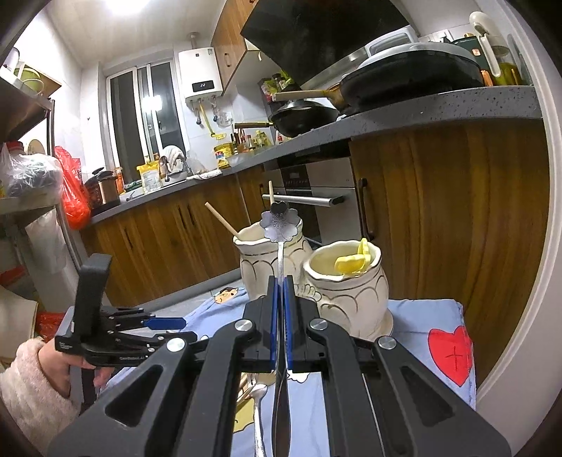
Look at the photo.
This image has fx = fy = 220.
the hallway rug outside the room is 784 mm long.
Is the distance from the camera to the spot at (x=178, y=132) smaller than the distance from the camera to the spot at (x=376, y=226)? (yes/no) No
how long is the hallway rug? the hallway rug is 784 mm long.
i need the depth for the holder at (x=348, y=295)
Answer in a sentence. The depth at the holder at (x=348, y=295) is 17.9 centimetres.
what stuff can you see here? ceramic pots, spoons, pans, cabinets, an oven, a window, a red bag and a hand
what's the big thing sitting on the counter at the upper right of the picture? it's a large black pan.
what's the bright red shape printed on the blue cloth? it's a heart.
how much further is the spot at (x=174, y=329) than the spoon at (x=259, y=394) from the cam
Answer in a sentence. Relative to the camera, the spot at (x=174, y=329) is deeper than the spoon at (x=259, y=394) by 6.3 centimetres.
